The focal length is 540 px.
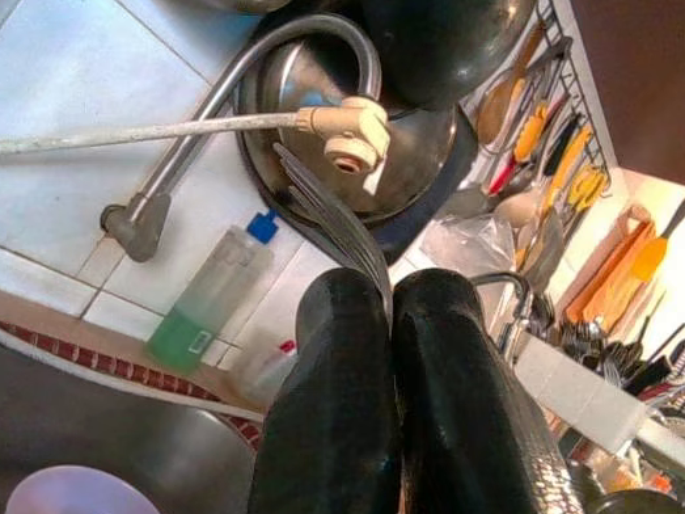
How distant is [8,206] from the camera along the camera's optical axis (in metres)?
0.454

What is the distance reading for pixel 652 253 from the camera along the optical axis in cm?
112.3

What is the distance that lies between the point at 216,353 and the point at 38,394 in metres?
0.248

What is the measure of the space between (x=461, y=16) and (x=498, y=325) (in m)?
0.468

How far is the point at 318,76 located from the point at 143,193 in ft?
0.662

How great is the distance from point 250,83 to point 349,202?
0.161 meters

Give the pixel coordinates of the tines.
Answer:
(333, 211)

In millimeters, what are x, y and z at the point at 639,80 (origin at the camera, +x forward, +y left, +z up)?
(761, -430, 254)

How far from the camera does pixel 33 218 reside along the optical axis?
1.546ft

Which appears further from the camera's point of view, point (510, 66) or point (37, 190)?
point (510, 66)

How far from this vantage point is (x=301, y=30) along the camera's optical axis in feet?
1.563

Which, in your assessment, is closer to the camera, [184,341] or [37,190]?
[37,190]

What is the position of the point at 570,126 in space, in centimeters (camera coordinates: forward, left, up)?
(82.6, -35.7, 20.3)

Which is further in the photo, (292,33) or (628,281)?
(628,281)

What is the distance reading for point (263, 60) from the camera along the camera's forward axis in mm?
512

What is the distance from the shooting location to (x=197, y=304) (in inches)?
22.46

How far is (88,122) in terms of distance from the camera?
46.7 centimetres

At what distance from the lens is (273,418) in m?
0.065
